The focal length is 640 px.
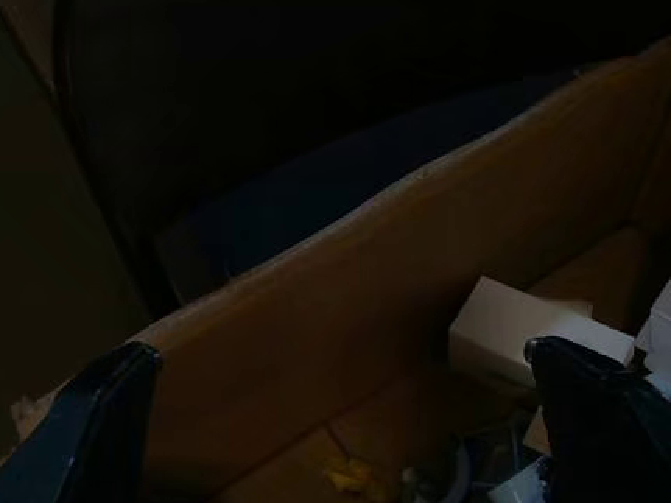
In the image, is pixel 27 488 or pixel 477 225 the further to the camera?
pixel 477 225

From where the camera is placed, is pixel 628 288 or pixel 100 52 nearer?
pixel 100 52

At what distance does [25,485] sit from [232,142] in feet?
0.993

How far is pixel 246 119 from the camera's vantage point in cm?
35.4

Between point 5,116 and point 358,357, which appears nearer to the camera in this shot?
point 358,357

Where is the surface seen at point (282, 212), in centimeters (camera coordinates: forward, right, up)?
(35.6, -3.0, 2.1)

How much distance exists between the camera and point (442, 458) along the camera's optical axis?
407mm

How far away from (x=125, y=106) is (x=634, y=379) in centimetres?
30.4

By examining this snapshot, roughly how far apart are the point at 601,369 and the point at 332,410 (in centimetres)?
34.2

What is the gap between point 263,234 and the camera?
1.148 feet

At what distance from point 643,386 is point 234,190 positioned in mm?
300

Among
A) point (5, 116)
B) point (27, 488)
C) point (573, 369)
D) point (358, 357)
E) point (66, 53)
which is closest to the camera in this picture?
point (27, 488)

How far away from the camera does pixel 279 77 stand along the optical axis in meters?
0.349

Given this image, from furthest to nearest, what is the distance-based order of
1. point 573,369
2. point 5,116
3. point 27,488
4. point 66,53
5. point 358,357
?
1. point 5,116
2. point 358,357
3. point 66,53
4. point 573,369
5. point 27,488

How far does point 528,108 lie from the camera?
0.370 m

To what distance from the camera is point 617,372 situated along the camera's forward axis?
0.307ft

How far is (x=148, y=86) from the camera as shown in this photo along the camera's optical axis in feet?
1.096

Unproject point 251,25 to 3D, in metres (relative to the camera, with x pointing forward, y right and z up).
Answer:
(0.336, -0.044, 0.118)

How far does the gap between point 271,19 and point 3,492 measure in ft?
1.010

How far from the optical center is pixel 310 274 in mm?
318

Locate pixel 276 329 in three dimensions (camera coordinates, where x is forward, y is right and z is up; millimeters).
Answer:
(329, -31, -41)

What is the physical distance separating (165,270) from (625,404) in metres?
0.315

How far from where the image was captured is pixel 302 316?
33.6cm
